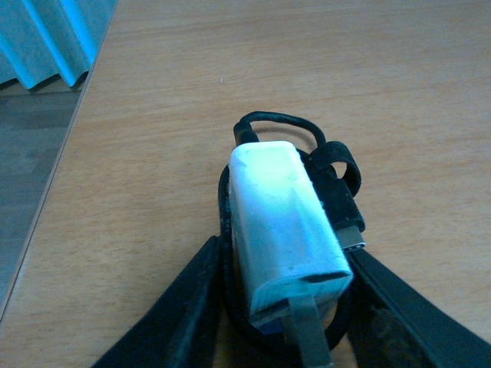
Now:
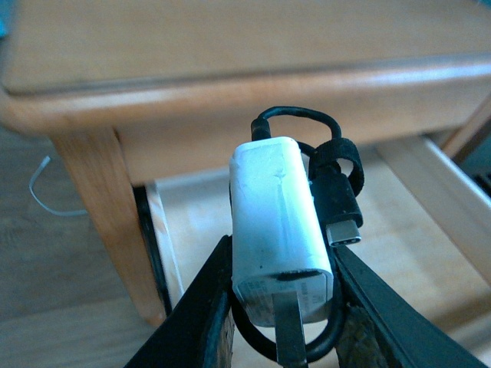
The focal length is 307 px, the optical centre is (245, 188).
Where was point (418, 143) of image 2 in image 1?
out of view
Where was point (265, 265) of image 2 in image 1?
moved
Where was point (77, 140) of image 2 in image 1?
out of view
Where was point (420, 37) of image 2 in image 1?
out of view
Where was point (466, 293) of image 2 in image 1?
out of view
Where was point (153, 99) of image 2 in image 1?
out of view
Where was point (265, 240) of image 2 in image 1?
moved
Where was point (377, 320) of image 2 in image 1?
on the gripper
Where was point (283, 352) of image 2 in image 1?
on the gripper
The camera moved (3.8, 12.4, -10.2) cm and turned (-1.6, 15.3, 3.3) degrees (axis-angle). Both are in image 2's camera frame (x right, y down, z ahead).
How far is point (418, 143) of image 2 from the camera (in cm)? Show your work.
Match in image 1: out of view, so can't triangulate
Depth by eye ≈ 39.4 cm
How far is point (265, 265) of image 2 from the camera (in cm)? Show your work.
Match in image 1: it moved, so can't triangulate
Depth by eye ≈ 7.0 cm
